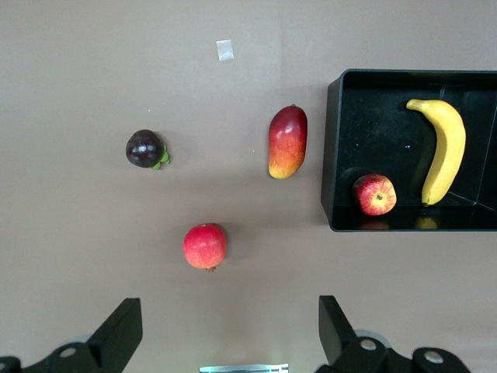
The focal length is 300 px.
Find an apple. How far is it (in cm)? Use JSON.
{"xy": [373, 190], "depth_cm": 49.5}
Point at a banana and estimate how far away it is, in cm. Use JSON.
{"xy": [439, 112], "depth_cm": 49.3}
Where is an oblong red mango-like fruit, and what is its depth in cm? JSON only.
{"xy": [289, 123], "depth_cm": 47.0}
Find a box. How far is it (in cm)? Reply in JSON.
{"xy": [373, 136], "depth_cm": 53.2}
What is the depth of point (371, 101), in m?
0.515
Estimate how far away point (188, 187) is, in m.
0.550
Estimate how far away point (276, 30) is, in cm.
48.3
